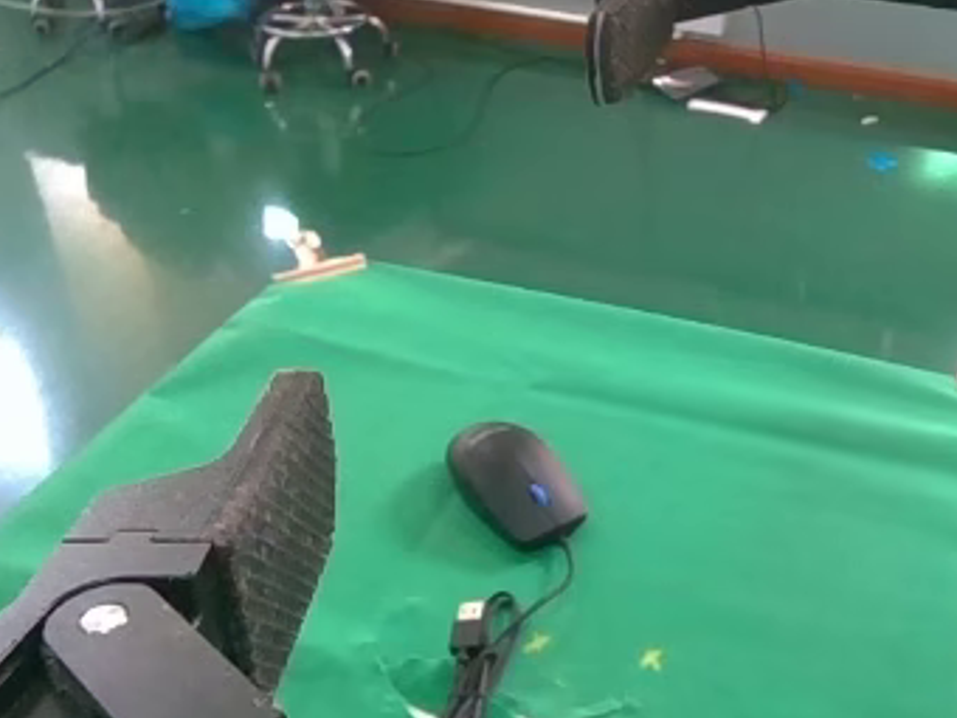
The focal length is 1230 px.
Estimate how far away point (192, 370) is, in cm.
86.9
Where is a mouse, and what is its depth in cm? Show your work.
Pixel: (516, 485)
Edge pixels: (473, 426), (559, 540)
Size in pixels = sqrt((559 - 473)^2 + (540 - 426)^2) = 143 px
True size: about 8.7 cm
Depth = focal length * true size / size in pixels = 1230 * 8.7 / 143 = 74.8 cm
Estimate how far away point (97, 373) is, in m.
2.195
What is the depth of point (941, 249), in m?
2.638
